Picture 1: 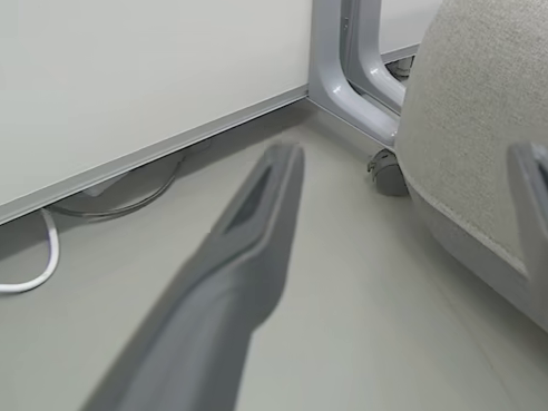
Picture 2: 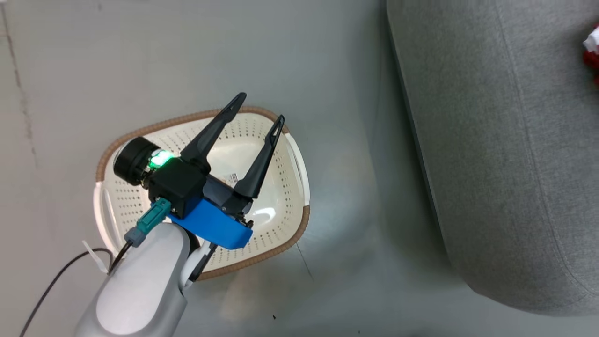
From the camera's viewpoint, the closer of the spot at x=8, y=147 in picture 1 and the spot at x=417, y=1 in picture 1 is the spot at x=8, y=147 in picture 1.
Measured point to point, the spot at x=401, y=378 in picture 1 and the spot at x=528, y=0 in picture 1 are 35.3 centimeters apart.
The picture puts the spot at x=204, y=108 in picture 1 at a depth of 64.3 centimeters.
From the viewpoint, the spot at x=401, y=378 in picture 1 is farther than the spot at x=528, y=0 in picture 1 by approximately 15.3 centimeters.
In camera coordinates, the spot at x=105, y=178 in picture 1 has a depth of 61.9 centimeters.
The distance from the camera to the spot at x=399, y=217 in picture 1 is 65.9 centimeters.
